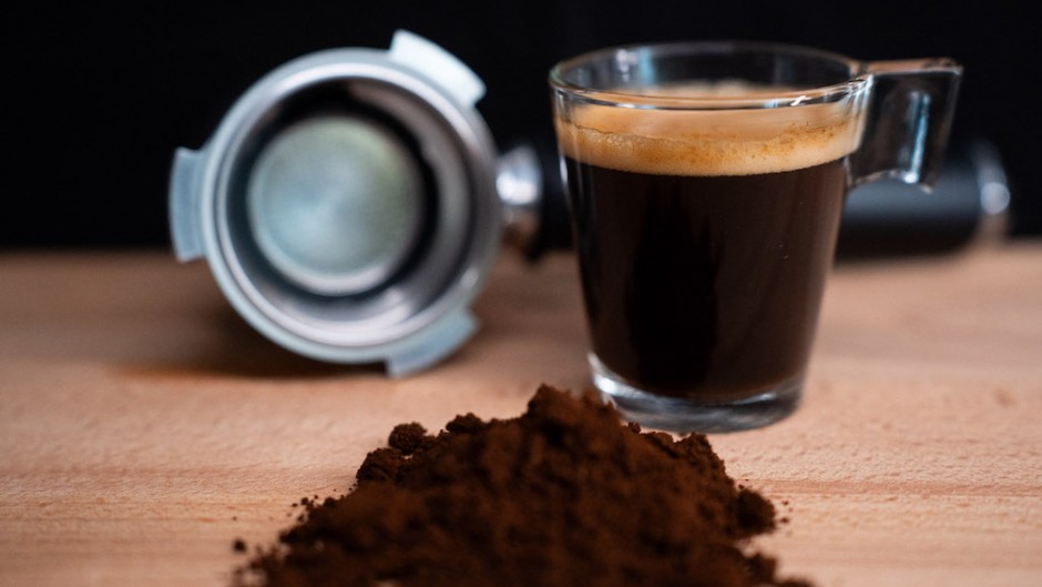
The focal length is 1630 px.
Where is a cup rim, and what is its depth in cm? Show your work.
Pixel: (713, 100)
Edges: (549, 80), (868, 78)
Span in pixels = √((868 - 549)² + (80 - 78)²) = 319 px
Physical span ≈ 6.1 cm
Depth = focal length · physical span / span in pixels = 1630 · 6.1 / 319 = 31.2 cm
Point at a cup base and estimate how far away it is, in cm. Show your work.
Pixel: (694, 408)
Edges: (601, 395), (792, 411)
Span in pixels = √((792 - 601)² + (411 - 395)²) = 192 px
Physical span ≈ 3.9 cm
Depth = focal length · physical span / span in pixels = 1630 · 3.9 / 192 = 33.1 cm
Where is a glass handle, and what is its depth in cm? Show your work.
Pixel: (907, 120)
Edges: (888, 176), (928, 59)
Span in pixels = √((928 - 888)² + (176 - 59)²) = 124 px
Physical span ≈ 2.6 cm
Depth = focal length · physical span / span in pixels = 1630 · 2.6 / 124 = 34.2 cm
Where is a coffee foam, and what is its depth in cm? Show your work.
Pixel: (711, 139)
Edges: (560, 139), (859, 137)
Span in pixels = √((859 - 560)² + (139 - 137)²) = 299 px
Physical span ≈ 5.7 cm
Depth = focal length · physical span / span in pixels = 1630 · 5.7 / 299 = 31.1 cm
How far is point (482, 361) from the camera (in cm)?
37.4
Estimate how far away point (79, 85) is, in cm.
44.0
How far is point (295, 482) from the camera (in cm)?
31.3
